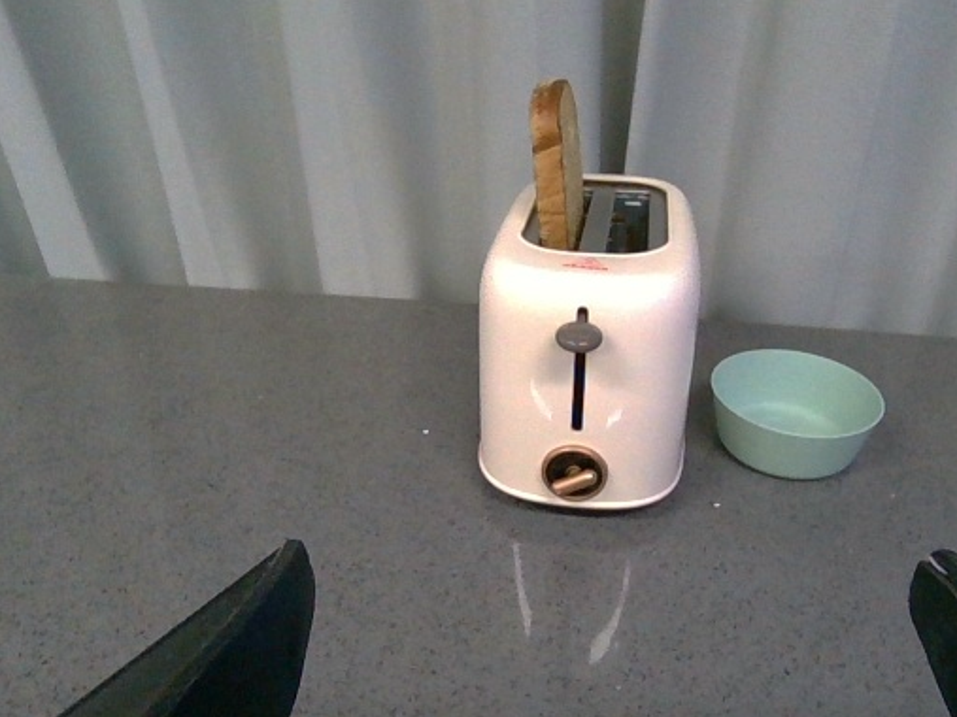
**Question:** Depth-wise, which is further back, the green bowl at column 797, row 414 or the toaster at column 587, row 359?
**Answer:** It would be the green bowl.

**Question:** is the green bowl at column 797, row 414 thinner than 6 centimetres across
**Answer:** Nope

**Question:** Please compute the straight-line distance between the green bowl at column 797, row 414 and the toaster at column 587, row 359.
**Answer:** Around 25.3 centimetres.

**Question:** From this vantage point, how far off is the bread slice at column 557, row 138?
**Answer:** Somewhere near 43.1 centimetres.

